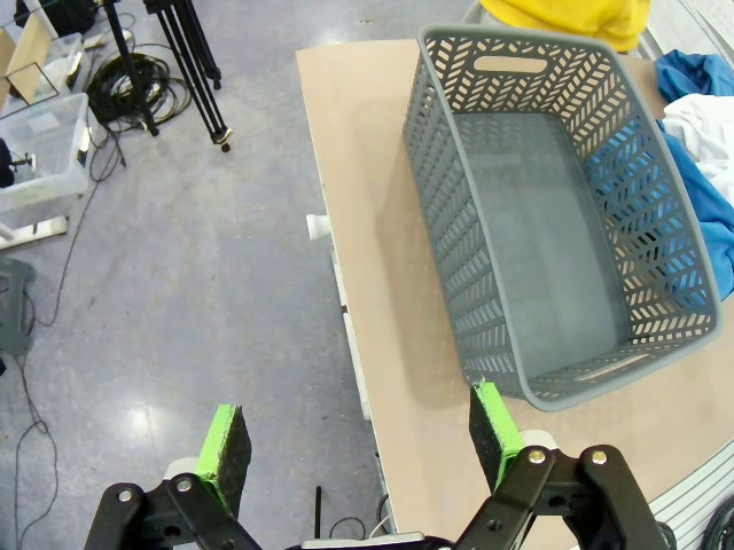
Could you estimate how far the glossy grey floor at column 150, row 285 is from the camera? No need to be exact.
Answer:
Approximately 120 cm
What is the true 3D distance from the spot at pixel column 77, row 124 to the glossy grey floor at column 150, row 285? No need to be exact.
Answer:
Approximately 67 cm
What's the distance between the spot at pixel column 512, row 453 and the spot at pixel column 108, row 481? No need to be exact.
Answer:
Approximately 141 cm
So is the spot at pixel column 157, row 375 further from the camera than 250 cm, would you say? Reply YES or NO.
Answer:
NO
